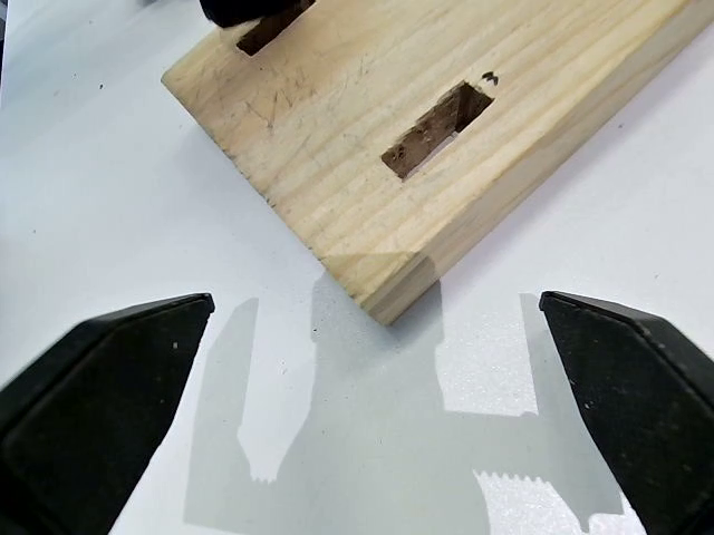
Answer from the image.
### Estimate how far from the lens the point at (251, 321) is. Round it.
13 centimetres

### Camera distance of the point at (353, 159)? Round it.
11 centimetres

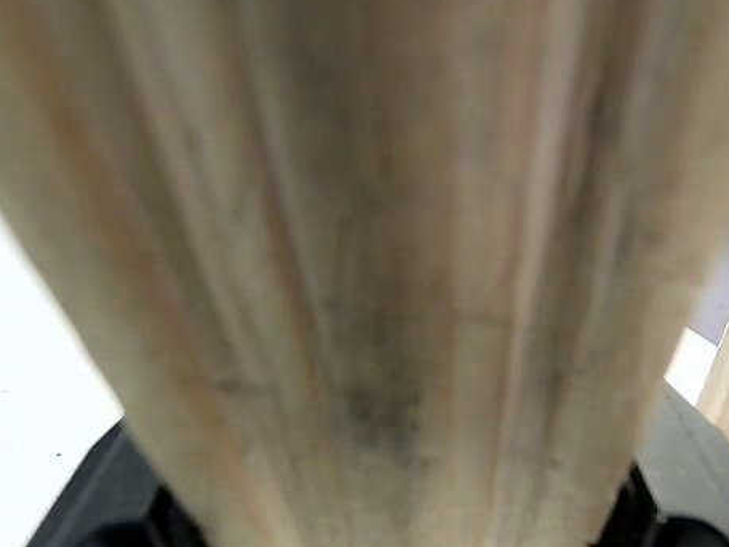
### Estimate how far from the lens the point at (61, 419) is. Round it.
28 centimetres

### Camera distance of the point at (29, 431)? Round it.
27 centimetres

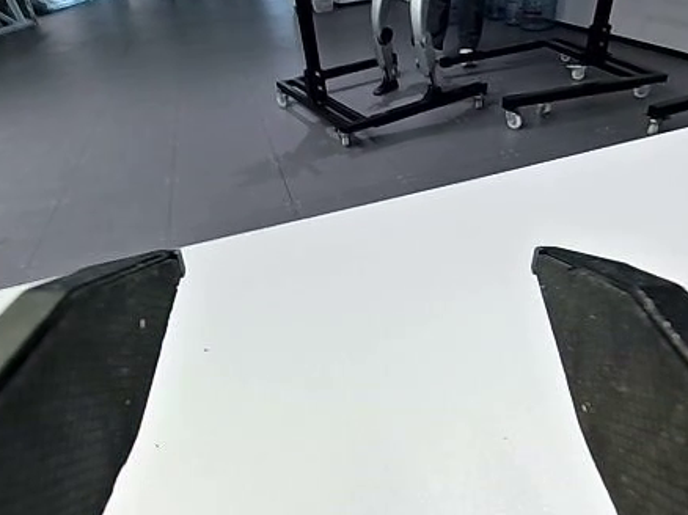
### Estimate how far from the lens the point at (387, 325) is. Round it.
29 centimetres

### Camera distance of the point at (33, 336)? Round it.
7 centimetres

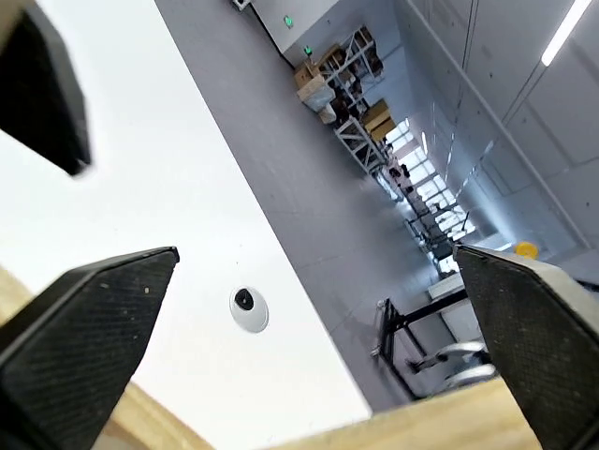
### Estimate how far from the lens the point at (316, 376) is. Round it.
35 centimetres

### Camera distance of the point at (468, 290)? Round it.
9 centimetres

